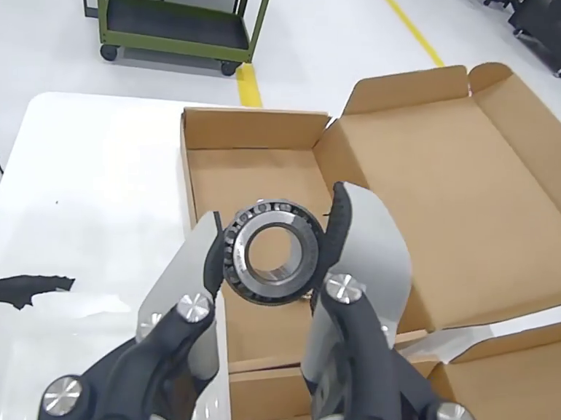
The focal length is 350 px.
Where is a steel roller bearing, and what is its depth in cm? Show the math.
Location: (288, 282)
Opposite edges: (273, 199), (273, 304)
Apparent size = 304 − 199 = 105 px
True size ≈ 3.7 cm
Depth = focal length × true size ÷ apparent size = 350 × 3.7 ÷ 105 = 12.3 cm
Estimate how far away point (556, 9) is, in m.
2.429
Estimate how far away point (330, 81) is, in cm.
174.4
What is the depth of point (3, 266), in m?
0.352
